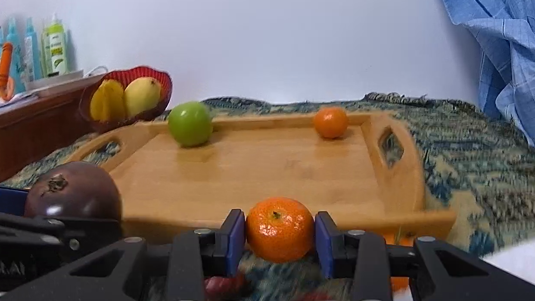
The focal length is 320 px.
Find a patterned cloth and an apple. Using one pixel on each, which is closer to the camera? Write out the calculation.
Patterned cloth: at (510, 192), depth ≈ 24.7 cm
Apple: at (189, 120), depth ≈ 38.9 cm
Comparison: 24.7 < 38.9
Closer to the camera: patterned cloth
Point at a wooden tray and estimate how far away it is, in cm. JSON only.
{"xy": [172, 188], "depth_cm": 30.1}
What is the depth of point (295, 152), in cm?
36.1
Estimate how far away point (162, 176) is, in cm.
32.9
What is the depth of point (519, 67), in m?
0.474
